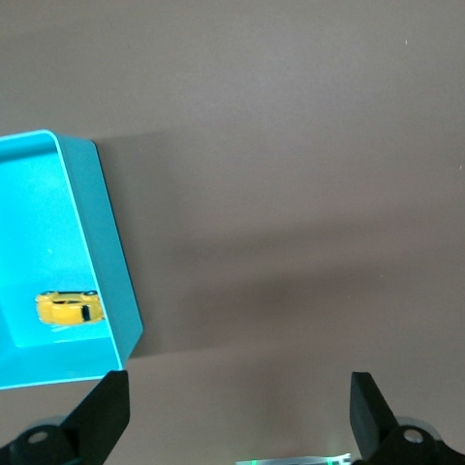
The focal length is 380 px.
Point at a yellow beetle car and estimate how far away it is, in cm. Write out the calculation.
Position in the image: (59, 307)
Endpoints: (70, 292), (70, 325)
Apparent size = 325 - 292 = 33 px
Actual size: about 4.9 cm
Distance = focal length * actual size / apparent size = 380 * 4.9 / 33 = 56.4 cm
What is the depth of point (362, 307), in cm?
55.8
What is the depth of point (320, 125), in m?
0.495
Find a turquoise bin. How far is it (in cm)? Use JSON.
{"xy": [35, 232], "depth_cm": 55.3}
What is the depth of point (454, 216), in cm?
51.5
